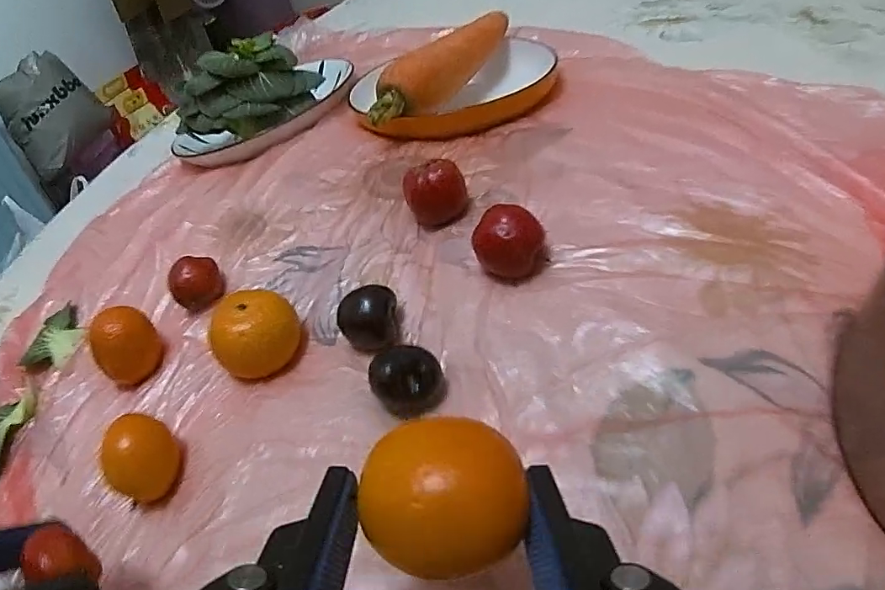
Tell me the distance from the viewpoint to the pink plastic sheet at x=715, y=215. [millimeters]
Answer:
227 mm
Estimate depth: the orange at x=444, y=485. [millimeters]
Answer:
97 mm
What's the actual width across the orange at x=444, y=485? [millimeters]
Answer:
36 mm
